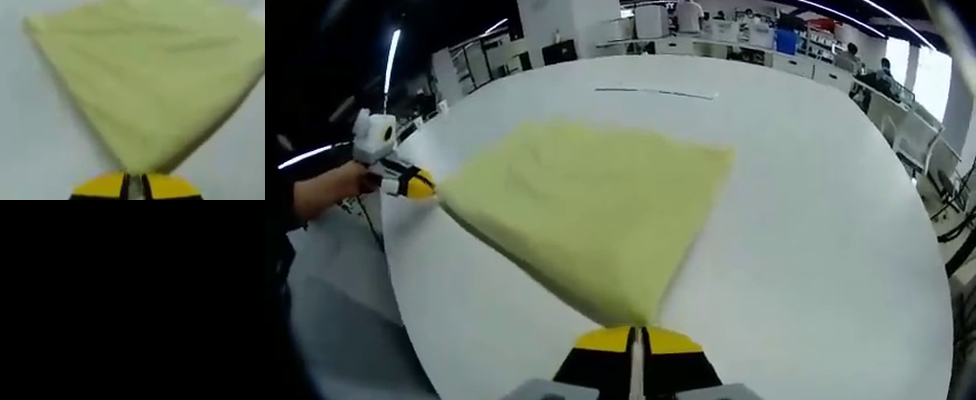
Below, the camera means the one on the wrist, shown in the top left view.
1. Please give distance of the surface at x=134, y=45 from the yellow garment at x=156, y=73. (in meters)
0.044 meters.
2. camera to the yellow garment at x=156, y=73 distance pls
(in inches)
7.9 inches.
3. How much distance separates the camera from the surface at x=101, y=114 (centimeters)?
16.5 centimeters.
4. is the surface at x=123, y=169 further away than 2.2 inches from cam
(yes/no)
Yes.
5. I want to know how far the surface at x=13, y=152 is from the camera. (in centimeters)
13.2 centimeters.
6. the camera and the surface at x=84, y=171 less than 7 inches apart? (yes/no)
Yes.
